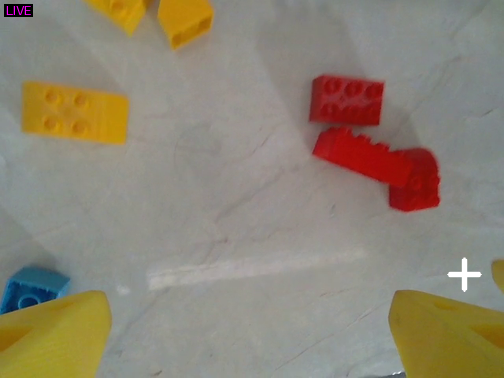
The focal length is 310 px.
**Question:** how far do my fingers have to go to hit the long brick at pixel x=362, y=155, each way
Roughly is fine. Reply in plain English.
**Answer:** 8 cm to the right, 0 cm up and 13 cm forward, gripper frame.

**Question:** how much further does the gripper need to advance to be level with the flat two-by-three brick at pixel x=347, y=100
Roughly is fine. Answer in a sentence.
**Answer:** It's 16 cm.

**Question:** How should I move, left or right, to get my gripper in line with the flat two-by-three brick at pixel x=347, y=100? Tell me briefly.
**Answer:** Right.

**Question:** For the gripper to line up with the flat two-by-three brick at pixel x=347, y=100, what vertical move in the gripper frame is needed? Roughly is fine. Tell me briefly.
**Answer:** Just 3 cm up.

